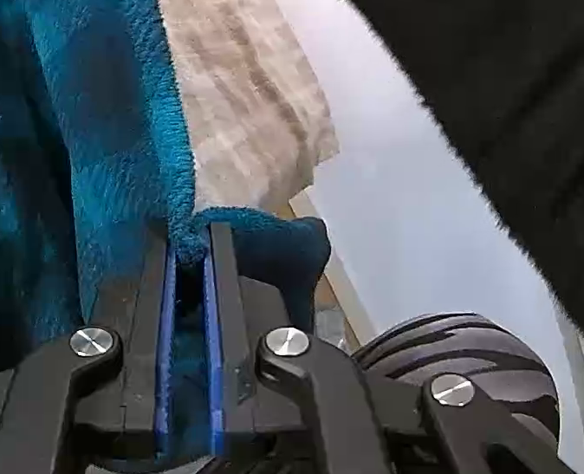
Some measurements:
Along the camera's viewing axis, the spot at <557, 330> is 43.2 in out.
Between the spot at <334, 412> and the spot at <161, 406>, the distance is 1.0 in.
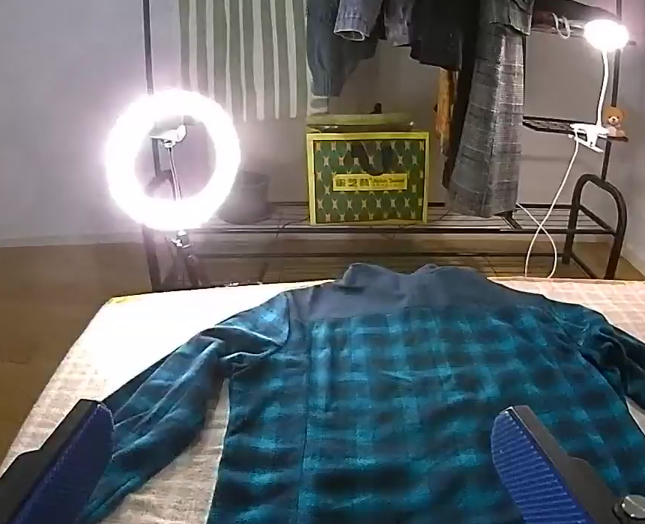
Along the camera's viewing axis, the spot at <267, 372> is 23.8 in out.
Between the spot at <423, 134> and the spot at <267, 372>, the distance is 32.8 in.
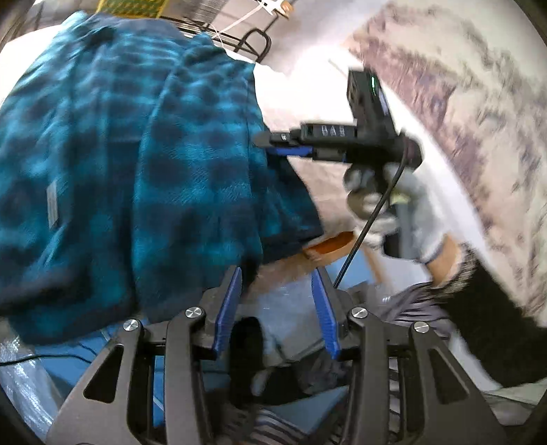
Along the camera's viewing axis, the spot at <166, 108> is 8.0 in out.
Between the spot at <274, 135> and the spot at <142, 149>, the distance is 5.3 in.
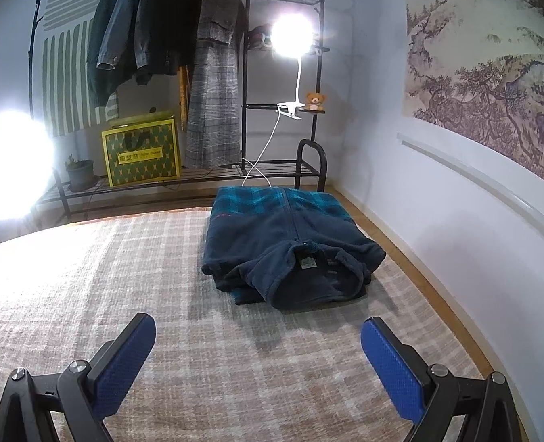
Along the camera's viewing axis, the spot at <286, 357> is 11.2 in out.
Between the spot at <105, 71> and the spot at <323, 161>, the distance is 38.5 in.
